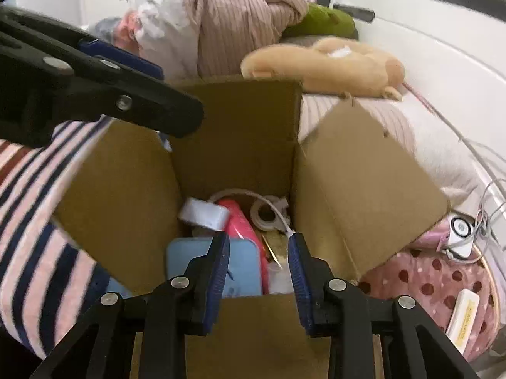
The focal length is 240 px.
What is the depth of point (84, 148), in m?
0.414
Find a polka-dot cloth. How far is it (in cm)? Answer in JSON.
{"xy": [429, 282], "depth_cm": 21.4}
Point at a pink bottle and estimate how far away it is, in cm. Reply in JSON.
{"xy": [242, 227], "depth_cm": 24.5}
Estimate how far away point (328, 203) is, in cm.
17.6
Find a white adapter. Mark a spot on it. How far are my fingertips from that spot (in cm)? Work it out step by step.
Where the fingertips would meet: at (256, 244), depth ≈ 12.9 cm
White adapter: at (204, 213), depth ≈ 24.8 cm
Ahead = object depth − fingertip depth = 24.8 − 12.9 = 11.9 cm
Right of the fingertips ≈ -5.5 cm
Down from the fingertips ≈ 0.0 cm
Straight-line distance = √(ahead² + right² + down²) = √(11.9² + (-5.5)² + 0.0²) = 13.1 cm
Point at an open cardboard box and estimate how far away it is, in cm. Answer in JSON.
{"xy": [239, 124], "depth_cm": 21.7}
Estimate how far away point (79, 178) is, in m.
0.096
